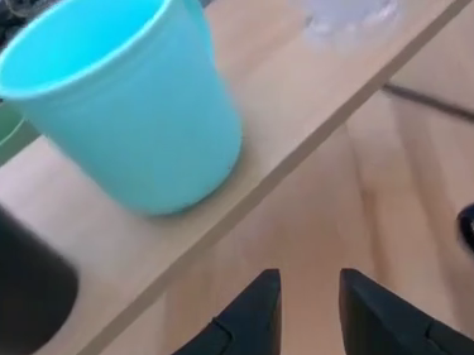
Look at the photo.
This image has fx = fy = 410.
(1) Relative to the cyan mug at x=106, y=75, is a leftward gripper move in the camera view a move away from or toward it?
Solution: Toward.
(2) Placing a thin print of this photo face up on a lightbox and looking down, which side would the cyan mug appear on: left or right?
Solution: Left.
